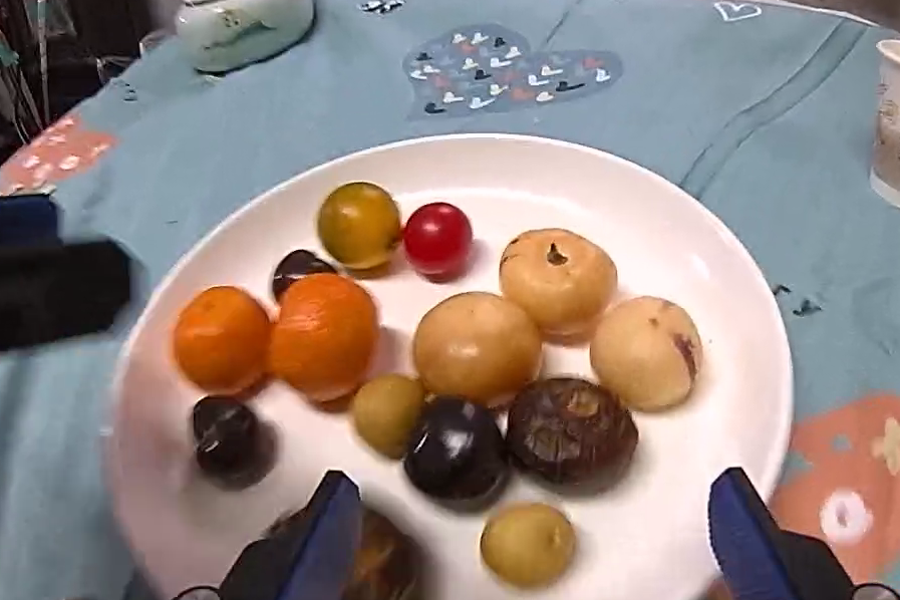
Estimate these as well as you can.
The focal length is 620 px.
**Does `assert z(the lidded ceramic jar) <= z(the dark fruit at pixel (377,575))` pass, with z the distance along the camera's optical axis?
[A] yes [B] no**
[B] no

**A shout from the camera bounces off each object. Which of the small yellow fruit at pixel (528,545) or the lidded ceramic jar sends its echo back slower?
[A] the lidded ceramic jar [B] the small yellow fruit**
[A] the lidded ceramic jar

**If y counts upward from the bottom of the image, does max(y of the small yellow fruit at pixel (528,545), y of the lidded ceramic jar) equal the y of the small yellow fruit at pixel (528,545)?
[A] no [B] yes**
[A] no

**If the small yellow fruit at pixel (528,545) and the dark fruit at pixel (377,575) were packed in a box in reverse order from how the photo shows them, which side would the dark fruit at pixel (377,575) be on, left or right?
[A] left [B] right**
[B] right

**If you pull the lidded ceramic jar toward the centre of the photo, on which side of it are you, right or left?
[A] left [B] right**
[B] right

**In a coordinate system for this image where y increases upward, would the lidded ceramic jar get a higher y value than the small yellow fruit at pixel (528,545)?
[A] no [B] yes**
[B] yes

